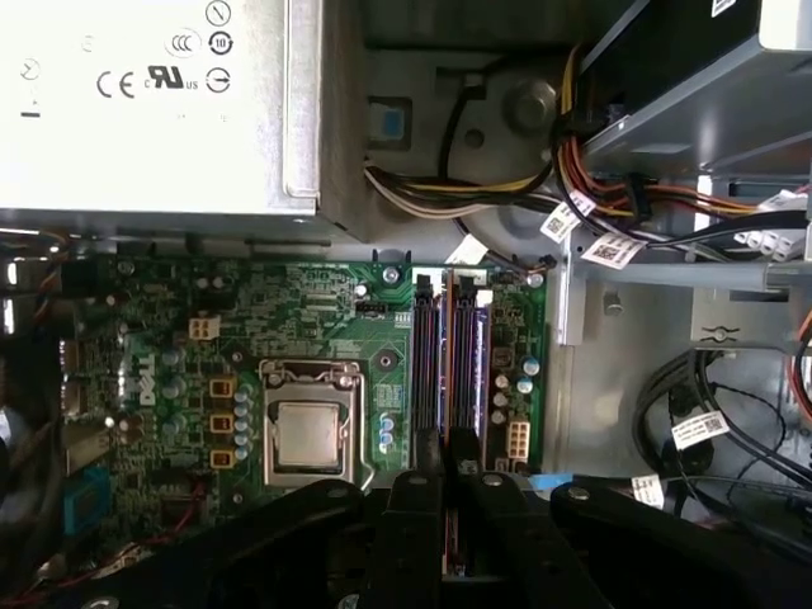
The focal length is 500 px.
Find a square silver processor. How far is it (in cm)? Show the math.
Location: (306, 424)
Opposite edges: (307, 402), (307, 466)
Apparent size = 466 - 402 = 64 px
Real size: about 3.3 cm
Depth = focal length * real size / apparent size = 500 * 3.3 / 64 = 25.8 cm
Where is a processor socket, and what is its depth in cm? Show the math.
Location: (314, 399)
Opposite edges: (264, 423), (357, 423)
Apparent size = 357 - 264 = 93 px
Real size: about 4.7 cm
Depth = focal length * real size / apparent size = 500 * 4.7 / 93 = 25.3 cm
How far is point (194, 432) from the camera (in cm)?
25.7
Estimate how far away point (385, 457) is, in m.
0.260
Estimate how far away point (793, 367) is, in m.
0.220
